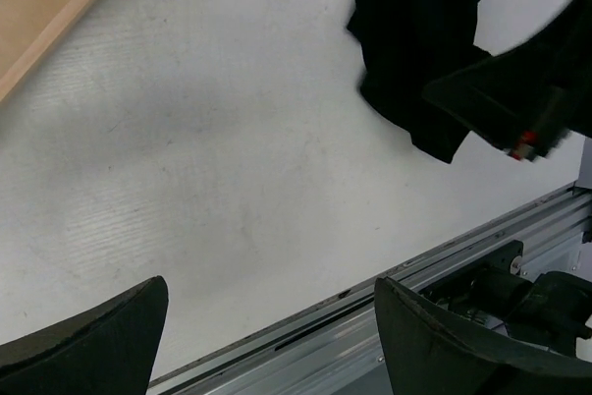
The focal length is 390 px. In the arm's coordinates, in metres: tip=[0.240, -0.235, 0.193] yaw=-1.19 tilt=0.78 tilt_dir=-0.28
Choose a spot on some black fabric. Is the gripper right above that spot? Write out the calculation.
Black fabric: at (416, 40)
Going straight down, the gripper lands at: (163, 204)
Gap right in the image ≈ 0.232 m
Gap up in the image ≈ 0.131 m
Image right, in the arm's axes = (cos(yaw), sin(yaw)) = (cos(-1.19), sin(-1.19)) = (0.372, -0.928)
Image up, in the arm's axes = (-sin(yaw), cos(yaw)) = (0.928, 0.372)
Move = gap right · image right + gap up · image up = 0.232 · (0.372, -0.928) + 0.131 · (0.928, 0.372) = (0.208, -0.167) m
New position = tip + move = (0.240, -0.235) + (0.208, -0.167) = (0.448, -0.402) m
Distance to move = √(0.208² + (-0.167)²) = 0.267 m
Lined up (within 0.02 m)? 0.267 ≥ 0.02, so no
